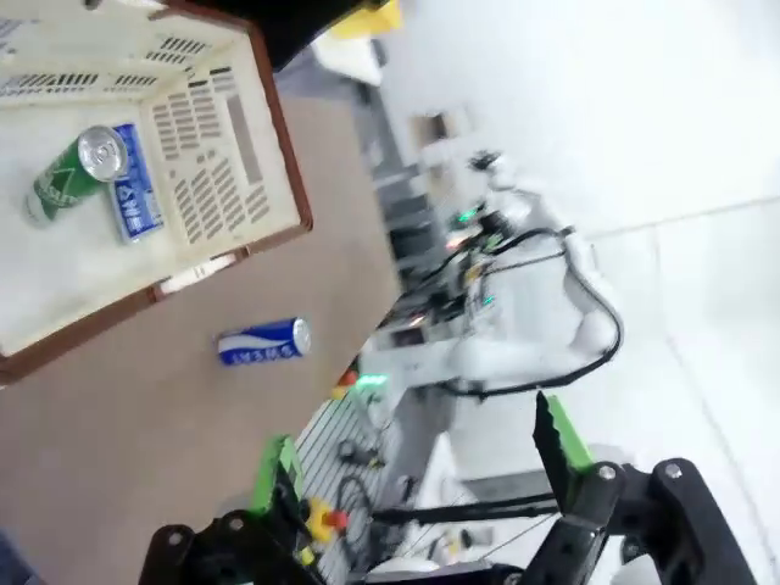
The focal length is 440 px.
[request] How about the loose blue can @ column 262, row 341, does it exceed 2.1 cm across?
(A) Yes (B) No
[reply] A
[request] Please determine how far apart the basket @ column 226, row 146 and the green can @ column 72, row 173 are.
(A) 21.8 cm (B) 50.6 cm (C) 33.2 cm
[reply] A
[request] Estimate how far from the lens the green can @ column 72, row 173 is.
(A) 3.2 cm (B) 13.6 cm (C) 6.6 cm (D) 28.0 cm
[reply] D
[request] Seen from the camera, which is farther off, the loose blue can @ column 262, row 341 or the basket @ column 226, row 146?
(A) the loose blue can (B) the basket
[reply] A
